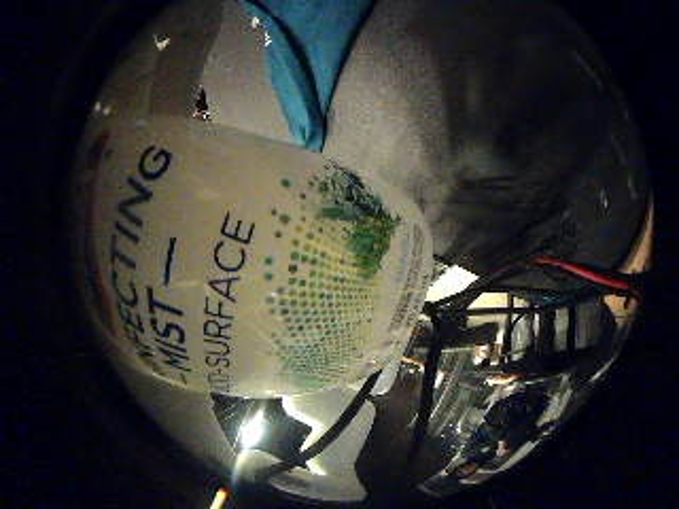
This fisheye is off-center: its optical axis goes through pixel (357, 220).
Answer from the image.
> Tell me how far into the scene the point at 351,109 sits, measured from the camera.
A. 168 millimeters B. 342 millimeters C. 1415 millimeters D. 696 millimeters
A
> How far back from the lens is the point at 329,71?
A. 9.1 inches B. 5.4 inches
B
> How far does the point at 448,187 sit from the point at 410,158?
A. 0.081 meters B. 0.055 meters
B
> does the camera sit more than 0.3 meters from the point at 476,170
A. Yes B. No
B
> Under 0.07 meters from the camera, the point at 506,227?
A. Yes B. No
B
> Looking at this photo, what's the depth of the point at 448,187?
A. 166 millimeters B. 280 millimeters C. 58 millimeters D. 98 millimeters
A
